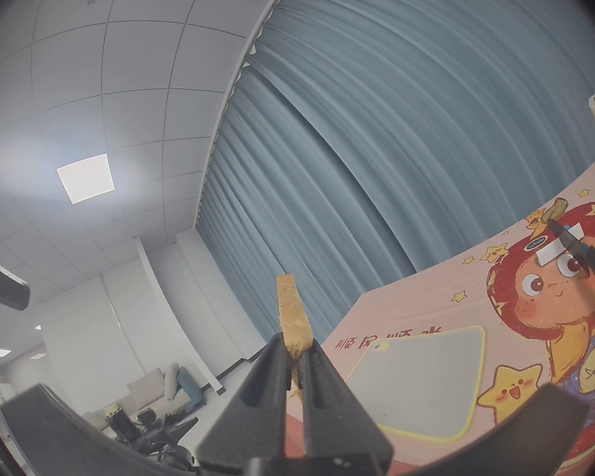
Length of the straight line joining pixel (398, 376) and pixel (173, 285)?
A: 128.6 ft B: 60.0 ft C: 28.0 ft D: 13.1 ft
D
Where along the depth axis is pixel (334, 352), counting from the camera?
A: 1.5 ft B: 0.9 ft
A
Please report the distance between the lens and pixel (173, 285).
A: 10.3 ft B: 15.9 ft
A
hey which is further back, pixel (398, 376) or pixel (178, 114)
A: pixel (178, 114) B: pixel (398, 376)
A
